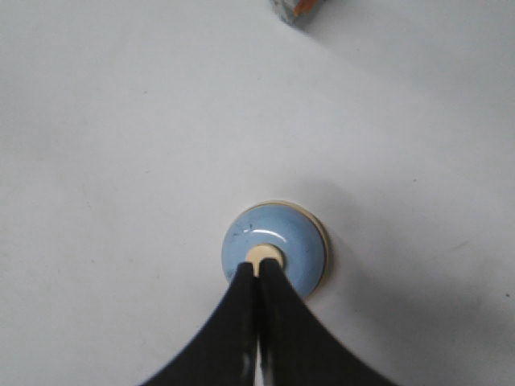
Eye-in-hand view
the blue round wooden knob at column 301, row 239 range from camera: 8 in
